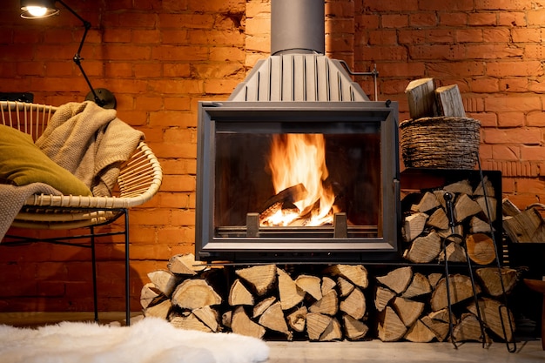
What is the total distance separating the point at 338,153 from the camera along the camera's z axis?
206 centimetres

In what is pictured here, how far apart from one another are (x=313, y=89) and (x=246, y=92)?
0.25 metres

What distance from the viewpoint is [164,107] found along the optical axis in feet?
8.87

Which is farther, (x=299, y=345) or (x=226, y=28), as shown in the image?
(x=226, y=28)

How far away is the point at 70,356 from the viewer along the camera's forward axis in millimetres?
1377

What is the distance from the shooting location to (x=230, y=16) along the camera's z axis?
276 cm

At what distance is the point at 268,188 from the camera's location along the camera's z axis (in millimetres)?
2062

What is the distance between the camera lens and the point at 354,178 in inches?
80.4

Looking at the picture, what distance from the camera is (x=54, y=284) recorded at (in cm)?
262

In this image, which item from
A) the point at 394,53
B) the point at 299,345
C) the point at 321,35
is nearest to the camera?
the point at 299,345

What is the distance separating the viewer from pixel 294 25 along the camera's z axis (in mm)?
2252

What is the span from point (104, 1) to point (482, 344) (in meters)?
2.20

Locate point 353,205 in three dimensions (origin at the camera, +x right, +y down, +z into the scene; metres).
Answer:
(0.28, 0.08, 2.03)

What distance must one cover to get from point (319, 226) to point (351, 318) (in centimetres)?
32

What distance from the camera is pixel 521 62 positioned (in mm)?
2686

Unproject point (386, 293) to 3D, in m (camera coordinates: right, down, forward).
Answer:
(0.38, 0.37, 1.91)

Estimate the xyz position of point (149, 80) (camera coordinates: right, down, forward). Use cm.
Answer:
(-58, -47, 271)

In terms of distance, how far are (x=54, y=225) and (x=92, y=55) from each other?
1.02m

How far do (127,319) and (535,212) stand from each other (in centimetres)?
148

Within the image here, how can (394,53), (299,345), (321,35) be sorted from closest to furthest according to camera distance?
(299,345), (321,35), (394,53)

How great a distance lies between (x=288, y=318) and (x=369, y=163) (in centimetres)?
60

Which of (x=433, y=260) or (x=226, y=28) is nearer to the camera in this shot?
(x=433, y=260)

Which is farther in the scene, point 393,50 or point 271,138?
point 393,50
